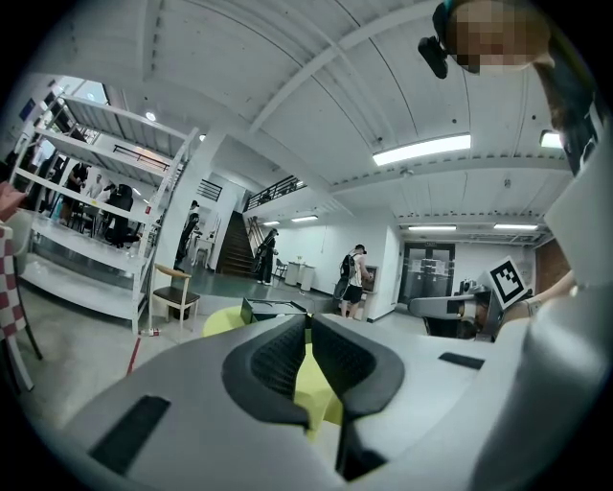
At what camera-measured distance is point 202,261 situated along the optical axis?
3.594 meters

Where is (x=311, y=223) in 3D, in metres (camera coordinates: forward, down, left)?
(5.067, -0.732, -0.167)

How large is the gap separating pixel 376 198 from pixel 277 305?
3.411 metres

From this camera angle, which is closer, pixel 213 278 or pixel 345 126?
pixel 345 126

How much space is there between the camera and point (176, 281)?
66.77 inches

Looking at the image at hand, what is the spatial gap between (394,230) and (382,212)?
0.748m

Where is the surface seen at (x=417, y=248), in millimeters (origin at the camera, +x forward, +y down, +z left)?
(4723, 161, -4168)

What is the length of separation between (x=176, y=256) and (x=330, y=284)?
3624 mm

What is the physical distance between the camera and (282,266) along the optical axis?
204.53 inches

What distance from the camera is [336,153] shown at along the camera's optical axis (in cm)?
217.6

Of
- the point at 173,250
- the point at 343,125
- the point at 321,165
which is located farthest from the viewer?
the point at 321,165

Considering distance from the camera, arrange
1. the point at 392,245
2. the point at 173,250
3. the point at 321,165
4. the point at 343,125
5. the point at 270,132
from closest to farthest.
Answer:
the point at 173,250 → the point at 343,125 → the point at 270,132 → the point at 321,165 → the point at 392,245

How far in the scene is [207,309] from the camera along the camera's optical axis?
5.479 feet

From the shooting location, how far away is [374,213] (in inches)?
142.76

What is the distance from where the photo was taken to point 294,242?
5387mm

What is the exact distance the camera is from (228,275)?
3.414 meters

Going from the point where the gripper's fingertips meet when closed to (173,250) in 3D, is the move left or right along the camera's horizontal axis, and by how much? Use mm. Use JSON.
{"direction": "left", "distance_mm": 1564}

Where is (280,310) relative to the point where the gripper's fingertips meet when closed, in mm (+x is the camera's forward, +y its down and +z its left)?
(436, 210, 115)

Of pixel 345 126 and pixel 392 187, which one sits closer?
pixel 345 126

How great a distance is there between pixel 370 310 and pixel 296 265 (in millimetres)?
2636

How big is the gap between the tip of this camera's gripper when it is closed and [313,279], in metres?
4.421

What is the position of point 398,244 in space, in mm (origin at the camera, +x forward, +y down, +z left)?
(4181, -18, -2935)

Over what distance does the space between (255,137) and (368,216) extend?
3.215 m

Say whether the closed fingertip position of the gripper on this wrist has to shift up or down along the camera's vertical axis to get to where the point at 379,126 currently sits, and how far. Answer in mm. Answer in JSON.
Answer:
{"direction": "up", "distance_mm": 1590}

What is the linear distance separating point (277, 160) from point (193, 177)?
1.344m

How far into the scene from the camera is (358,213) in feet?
12.971

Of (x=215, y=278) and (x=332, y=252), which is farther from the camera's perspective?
(x=332, y=252)
